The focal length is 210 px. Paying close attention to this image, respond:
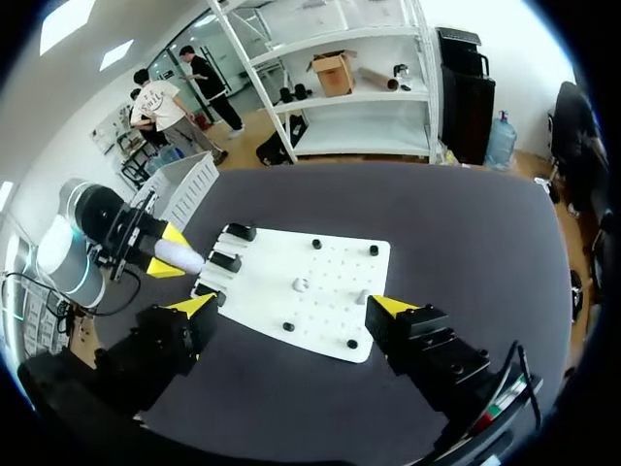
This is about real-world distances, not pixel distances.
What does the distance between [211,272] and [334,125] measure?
1.740 m

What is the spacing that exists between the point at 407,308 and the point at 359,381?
0.165 metres

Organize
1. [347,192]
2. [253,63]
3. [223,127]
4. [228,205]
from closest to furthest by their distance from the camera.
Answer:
[347,192] < [228,205] < [253,63] < [223,127]

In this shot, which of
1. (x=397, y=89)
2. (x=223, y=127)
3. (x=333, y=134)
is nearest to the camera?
(x=397, y=89)

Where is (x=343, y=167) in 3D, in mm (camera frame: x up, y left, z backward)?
(117, -88, -390)

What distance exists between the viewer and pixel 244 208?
1.363 feet

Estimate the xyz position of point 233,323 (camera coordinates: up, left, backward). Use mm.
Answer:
(-143, 96, -268)

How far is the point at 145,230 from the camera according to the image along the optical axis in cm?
21.4

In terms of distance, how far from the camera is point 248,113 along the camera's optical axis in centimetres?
342.4

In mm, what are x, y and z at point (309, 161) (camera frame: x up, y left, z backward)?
(535, -86, -1637)

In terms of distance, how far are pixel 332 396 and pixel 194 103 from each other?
5.000 m

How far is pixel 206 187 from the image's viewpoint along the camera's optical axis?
0.513 metres

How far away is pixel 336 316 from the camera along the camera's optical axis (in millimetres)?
226

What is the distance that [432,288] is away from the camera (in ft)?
0.672

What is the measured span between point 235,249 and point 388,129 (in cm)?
157.3

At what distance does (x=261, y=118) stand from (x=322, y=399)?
3404mm

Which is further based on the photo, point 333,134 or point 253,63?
point 333,134

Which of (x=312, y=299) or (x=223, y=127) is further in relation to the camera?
(x=223, y=127)

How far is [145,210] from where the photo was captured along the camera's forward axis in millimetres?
217

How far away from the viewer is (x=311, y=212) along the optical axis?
345 millimetres

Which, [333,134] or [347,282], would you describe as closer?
[347,282]

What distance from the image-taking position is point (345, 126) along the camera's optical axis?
5.281 feet

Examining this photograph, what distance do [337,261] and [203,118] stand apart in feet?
15.320
